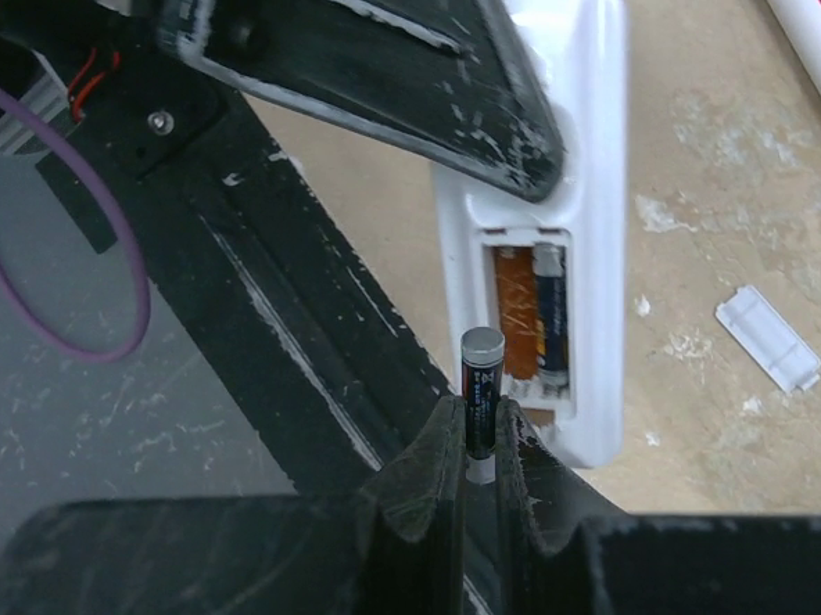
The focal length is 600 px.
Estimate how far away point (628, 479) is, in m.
0.322
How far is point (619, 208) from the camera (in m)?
0.145
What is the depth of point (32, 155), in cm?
35.0
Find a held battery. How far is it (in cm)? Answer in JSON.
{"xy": [480, 384], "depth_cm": 12.9}
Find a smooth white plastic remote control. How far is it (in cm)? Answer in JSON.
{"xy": [592, 216], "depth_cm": 14.2}
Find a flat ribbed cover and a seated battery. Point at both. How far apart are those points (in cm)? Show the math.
Flat ribbed cover: pixel (767, 338), depth ≈ 30.7 cm
Seated battery: pixel (549, 315), depth ≈ 15.8 cm
Difference across the image ≈ 12.7 cm
Depth difference = 30.7 − 15.8 = 14.9 cm
Straight-line distance = √(difference across the image² + depth difference²) = √(12.7² + 14.9²) = 19.6 cm
